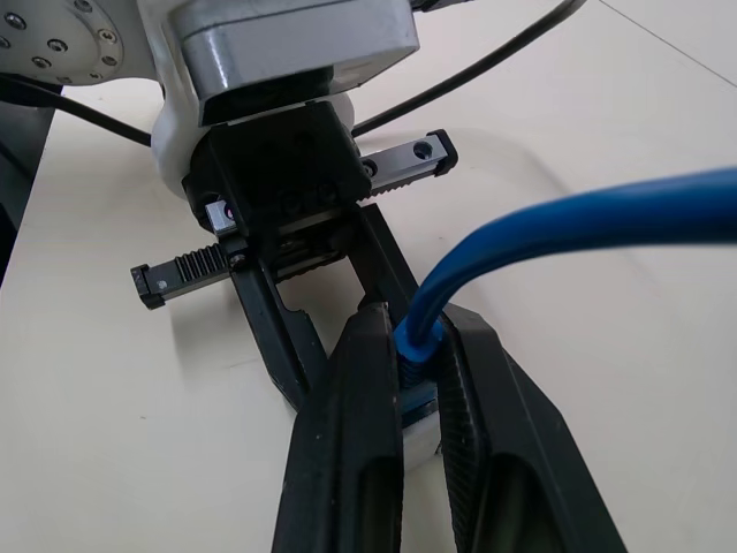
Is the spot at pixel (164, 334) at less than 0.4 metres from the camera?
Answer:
yes
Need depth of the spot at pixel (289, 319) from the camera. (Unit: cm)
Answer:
roughly 11.6 centimetres
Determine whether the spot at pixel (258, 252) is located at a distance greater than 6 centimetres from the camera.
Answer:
yes
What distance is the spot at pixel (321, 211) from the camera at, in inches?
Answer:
roughly 4.5 inches
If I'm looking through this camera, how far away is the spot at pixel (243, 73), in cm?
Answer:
roughly 7.2 centimetres
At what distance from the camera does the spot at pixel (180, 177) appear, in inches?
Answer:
roughly 4.9 inches
